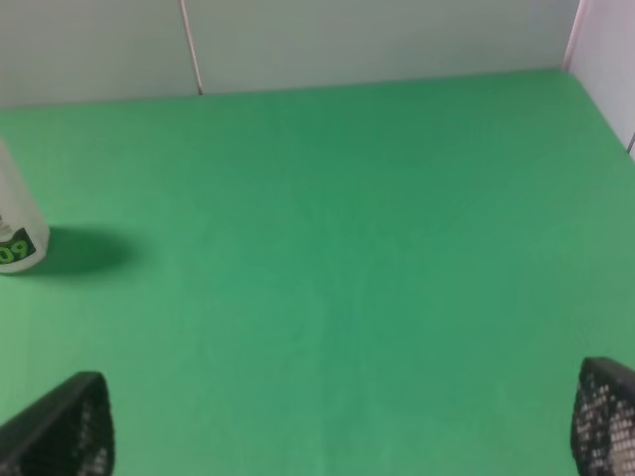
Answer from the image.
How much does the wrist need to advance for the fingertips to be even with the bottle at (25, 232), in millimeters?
334

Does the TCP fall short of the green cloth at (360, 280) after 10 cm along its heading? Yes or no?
Yes.

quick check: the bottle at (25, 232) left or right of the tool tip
left

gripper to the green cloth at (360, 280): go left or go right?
right

